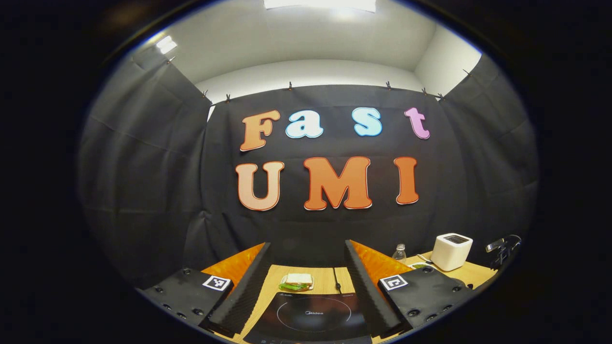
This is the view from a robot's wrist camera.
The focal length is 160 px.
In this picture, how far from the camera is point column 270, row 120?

101.5 centimetres from the camera.

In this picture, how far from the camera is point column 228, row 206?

91.6 centimetres from the camera.

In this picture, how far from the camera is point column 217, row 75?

216.7 centimetres from the camera.

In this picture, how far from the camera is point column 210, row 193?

93.0 centimetres from the camera.

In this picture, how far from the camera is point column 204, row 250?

71.9 centimetres from the camera.

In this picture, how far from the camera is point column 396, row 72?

139.8 centimetres from the camera.

